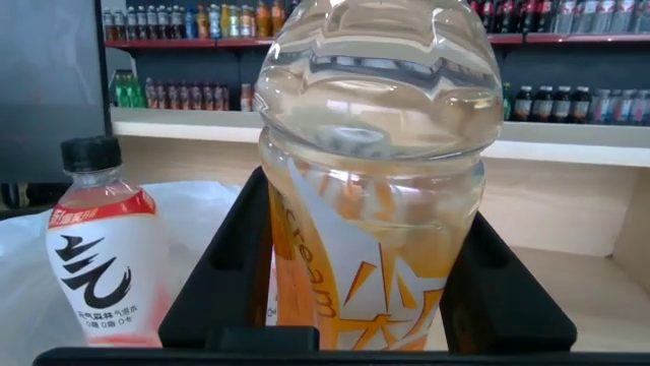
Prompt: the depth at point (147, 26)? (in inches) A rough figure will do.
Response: 59 inches

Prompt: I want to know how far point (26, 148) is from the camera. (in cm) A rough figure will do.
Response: 42 centimeters

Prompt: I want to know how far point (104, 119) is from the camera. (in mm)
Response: 421 millimeters

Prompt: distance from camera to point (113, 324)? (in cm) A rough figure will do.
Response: 20 centimeters

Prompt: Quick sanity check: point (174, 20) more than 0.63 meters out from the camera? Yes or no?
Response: yes

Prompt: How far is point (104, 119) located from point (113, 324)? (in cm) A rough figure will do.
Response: 31 centimeters

